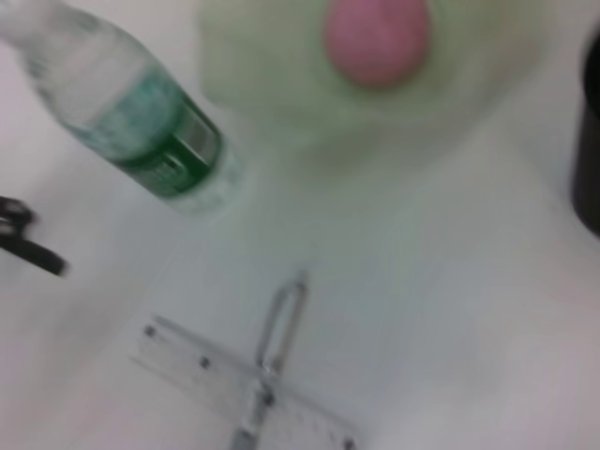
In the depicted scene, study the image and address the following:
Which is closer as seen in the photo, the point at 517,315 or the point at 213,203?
the point at 517,315

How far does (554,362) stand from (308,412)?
0.122 m

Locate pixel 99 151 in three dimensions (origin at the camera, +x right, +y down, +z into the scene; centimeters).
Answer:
(-10.9, -4.0, 30.2)

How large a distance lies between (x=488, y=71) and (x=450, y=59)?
2.4 centimetres

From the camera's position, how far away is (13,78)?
0.513 meters

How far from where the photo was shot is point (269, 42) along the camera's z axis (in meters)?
0.396

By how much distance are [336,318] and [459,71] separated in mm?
168

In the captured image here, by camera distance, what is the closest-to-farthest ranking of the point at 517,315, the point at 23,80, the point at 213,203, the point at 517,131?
1. the point at 517,315
2. the point at 517,131
3. the point at 213,203
4. the point at 23,80

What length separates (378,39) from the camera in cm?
32.1

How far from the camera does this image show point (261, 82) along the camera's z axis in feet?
1.217

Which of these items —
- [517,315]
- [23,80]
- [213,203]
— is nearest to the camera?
[517,315]

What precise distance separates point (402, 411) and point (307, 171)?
15.5 cm

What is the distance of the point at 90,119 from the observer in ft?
0.925

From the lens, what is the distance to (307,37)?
39.9cm

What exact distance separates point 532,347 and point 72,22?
0.850 ft

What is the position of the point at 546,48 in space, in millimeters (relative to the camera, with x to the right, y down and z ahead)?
(140, -104, 334)

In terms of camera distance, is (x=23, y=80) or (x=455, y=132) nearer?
(x=455, y=132)

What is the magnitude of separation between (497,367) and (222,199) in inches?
7.60

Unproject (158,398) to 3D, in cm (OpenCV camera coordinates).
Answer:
(-8.5, 9.9, 32.9)

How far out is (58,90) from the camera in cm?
27.1

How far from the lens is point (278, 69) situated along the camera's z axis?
0.389 m

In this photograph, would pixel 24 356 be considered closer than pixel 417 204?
No

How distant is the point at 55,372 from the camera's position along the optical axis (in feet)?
1.189
